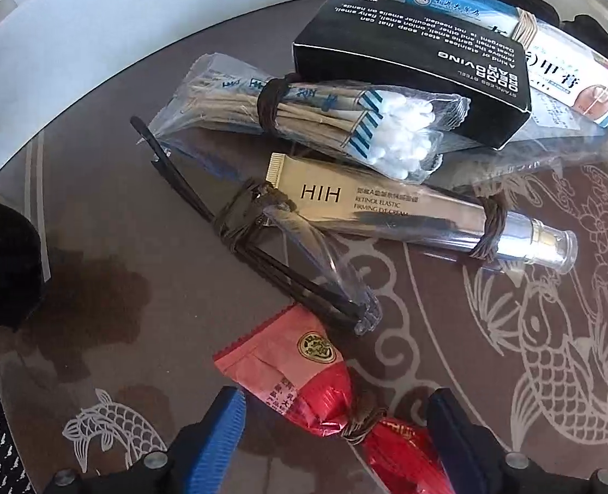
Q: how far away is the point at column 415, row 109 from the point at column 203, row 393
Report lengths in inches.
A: The distance of the point at column 203, row 393 from the point at column 415, row 109 is about 5.5 in.
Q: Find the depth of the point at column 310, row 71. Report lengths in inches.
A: Relative to the camera, the point at column 310, row 71 sits at a depth of 5.4 in.
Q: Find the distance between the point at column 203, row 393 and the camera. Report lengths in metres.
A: The z-distance from the camera to the point at column 203, row 393 is 0.126 m.
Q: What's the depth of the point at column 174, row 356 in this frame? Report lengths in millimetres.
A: Relative to the camera, the point at column 174, row 356 sits at a depth of 132 mm.
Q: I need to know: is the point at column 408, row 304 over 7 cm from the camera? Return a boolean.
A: True
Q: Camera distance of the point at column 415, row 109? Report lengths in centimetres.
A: From where the picture was taken, the point at column 415, row 109 is about 11.4 cm away.
